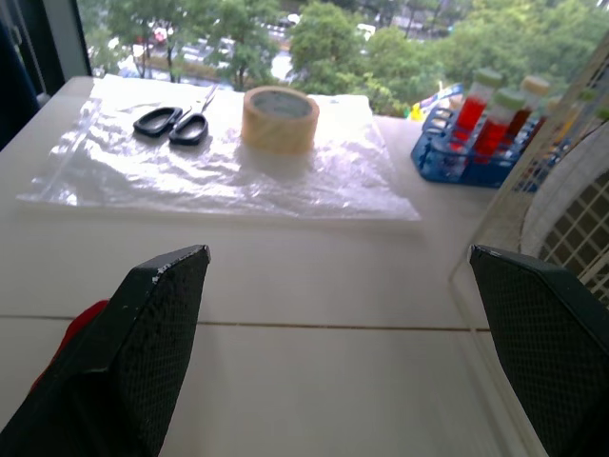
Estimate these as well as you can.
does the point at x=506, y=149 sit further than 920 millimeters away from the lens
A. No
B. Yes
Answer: A
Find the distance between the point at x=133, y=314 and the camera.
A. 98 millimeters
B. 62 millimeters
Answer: B
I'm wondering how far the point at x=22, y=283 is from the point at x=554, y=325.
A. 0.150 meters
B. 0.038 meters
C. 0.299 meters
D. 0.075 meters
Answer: C
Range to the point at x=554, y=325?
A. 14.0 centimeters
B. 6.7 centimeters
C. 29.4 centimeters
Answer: B
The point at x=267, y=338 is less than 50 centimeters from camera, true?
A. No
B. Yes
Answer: B
